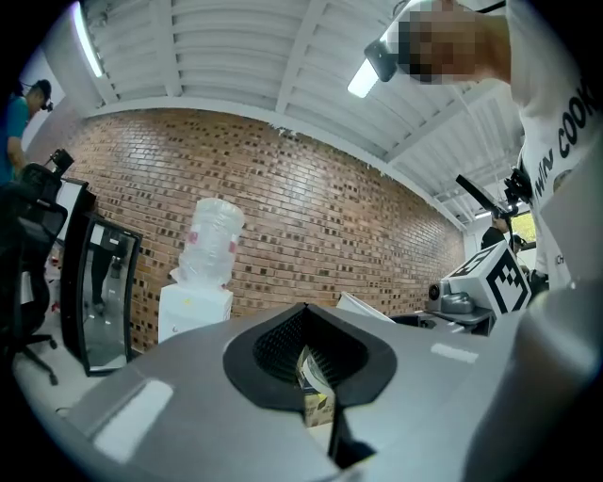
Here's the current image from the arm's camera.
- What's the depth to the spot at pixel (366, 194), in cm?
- 144.9 cm.
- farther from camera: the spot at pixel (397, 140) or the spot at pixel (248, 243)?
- The spot at pixel (397, 140).
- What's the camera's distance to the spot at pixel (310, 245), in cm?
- 111.7 cm.
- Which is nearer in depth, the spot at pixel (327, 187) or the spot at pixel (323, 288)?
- The spot at pixel (323, 288).
